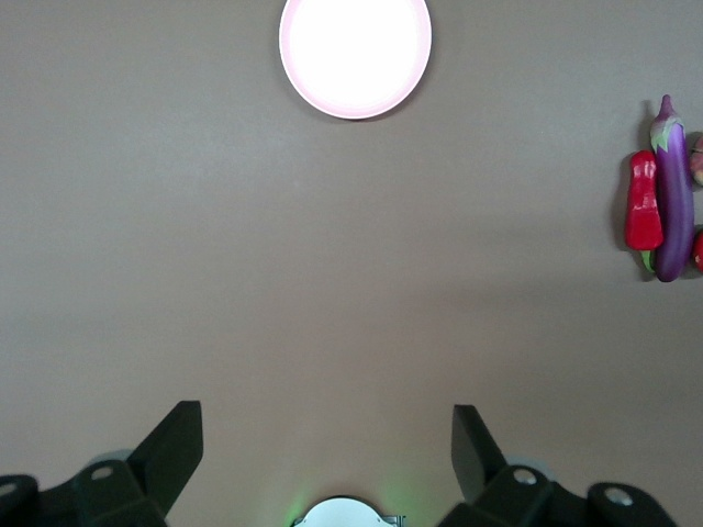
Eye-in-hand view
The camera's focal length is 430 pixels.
(1) Report the depth value at the spot at pixel (436, 121).
Solution: 23.2 inches.
(2) Range to the pink plate at pixel (354, 56)? Don't guess: give "unknown" if it isn't shown.
Solution: It's 22.5 inches away.
(3) I'd like the distance from the camera to the spot at pixel (671, 60).
Solution: That's 22.2 inches.
